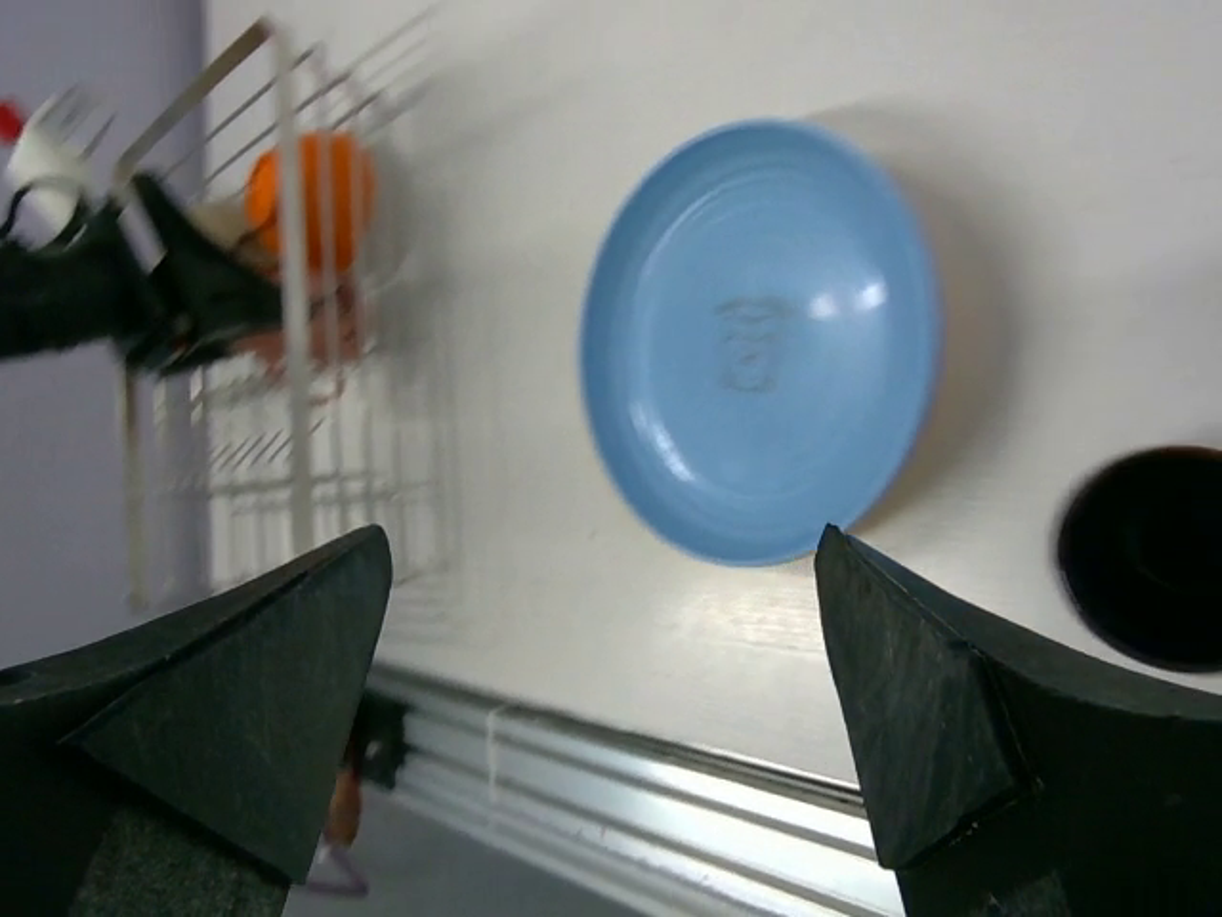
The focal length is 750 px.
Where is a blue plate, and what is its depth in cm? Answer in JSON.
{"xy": [760, 329], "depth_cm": 35.2}
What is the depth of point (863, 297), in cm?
31.4
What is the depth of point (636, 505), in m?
0.386
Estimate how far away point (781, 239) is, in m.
0.340
